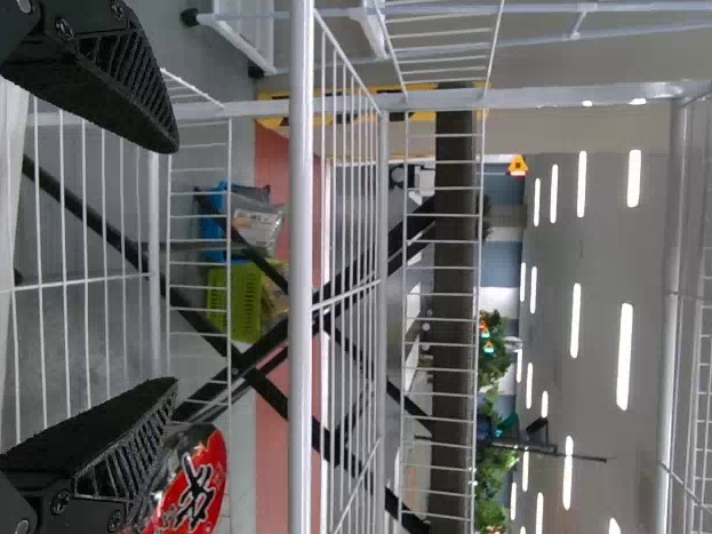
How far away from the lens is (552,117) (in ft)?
4.84

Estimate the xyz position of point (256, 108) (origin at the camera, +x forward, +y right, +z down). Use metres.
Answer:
(0.472, -0.105, -0.168)

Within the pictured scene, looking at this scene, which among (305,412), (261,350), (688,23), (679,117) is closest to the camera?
(305,412)

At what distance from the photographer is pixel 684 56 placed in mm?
1246

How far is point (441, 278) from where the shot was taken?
18.08 inches

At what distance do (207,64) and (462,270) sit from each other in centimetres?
116.1

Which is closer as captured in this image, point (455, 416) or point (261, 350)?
point (455, 416)

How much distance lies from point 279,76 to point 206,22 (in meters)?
0.40

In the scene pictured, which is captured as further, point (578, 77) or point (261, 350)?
point (578, 77)

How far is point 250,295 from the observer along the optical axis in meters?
1.24

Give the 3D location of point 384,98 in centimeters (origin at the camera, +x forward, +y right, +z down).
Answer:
(44.9, 2.9, -16.9)

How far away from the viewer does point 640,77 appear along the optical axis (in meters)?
1.28

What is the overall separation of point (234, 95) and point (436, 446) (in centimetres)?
132.9

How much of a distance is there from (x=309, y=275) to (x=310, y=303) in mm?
14

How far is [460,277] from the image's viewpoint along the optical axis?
0.45 metres

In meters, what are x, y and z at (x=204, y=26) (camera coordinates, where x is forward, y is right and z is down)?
(1.257, -0.430, -0.680)

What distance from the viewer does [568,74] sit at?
132.2 centimetres

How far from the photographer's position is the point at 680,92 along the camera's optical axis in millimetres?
399

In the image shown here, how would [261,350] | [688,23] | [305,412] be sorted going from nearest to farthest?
[305,412] < [261,350] < [688,23]

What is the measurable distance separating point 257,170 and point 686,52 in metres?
1.38

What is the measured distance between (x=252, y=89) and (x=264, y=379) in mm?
1198

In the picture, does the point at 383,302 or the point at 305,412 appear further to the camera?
the point at 383,302

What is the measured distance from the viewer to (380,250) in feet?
1.46
